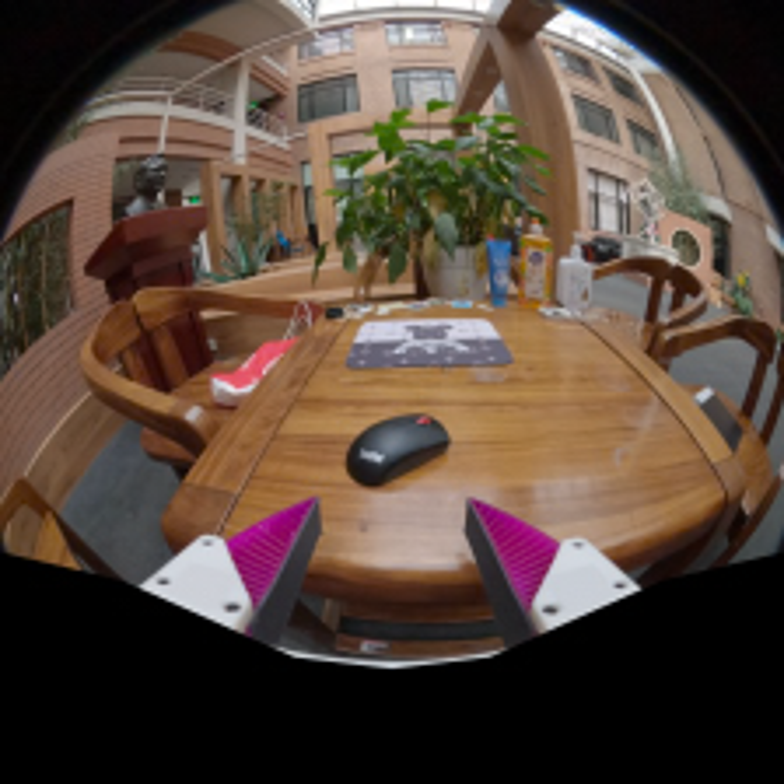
1. Treated as a south-up map, would the leafy green plant near (428, 183) lie to the south of the mouse near (397, 446)?
yes
2. With focus locked on the mouse near (397, 446), does the leafy green plant near (428, 183) sit behind the focus or in front of the focus?
behind the focus
3. To bring the camera into contact with one of the leafy green plant near (428, 183) or the mouse near (397, 446), which needs more travel?
the leafy green plant
